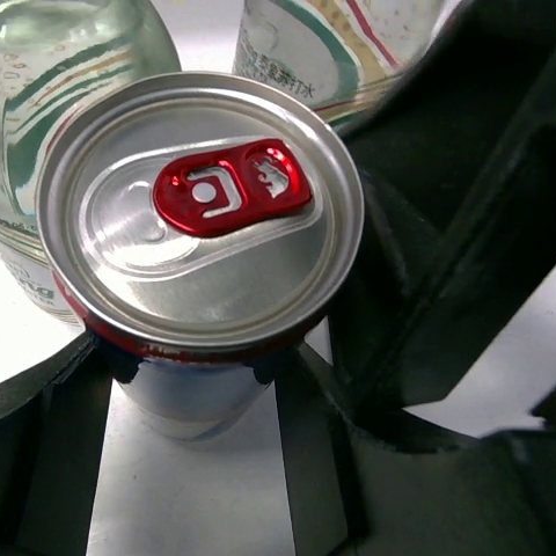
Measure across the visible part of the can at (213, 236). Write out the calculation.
Actual size ≈ 6.5 cm
Edges: (120, 90), (285, 349)
Size in the image = sqrt((285 - 120)^2 + (349 - 90)^2) = 307 px
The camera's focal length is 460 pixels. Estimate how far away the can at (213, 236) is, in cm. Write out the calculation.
Distance from the camera = focal length * actual size / size in the image = 460 * 6.5 / 307 = 9.7 cm
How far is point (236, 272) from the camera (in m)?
0.088
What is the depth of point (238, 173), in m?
0.094
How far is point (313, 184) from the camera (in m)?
0.094
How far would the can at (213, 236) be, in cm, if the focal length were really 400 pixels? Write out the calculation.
Distance from the camera = focal length * actual size / size in the image = 400 * 6.5 / 307 = 8.5 cm
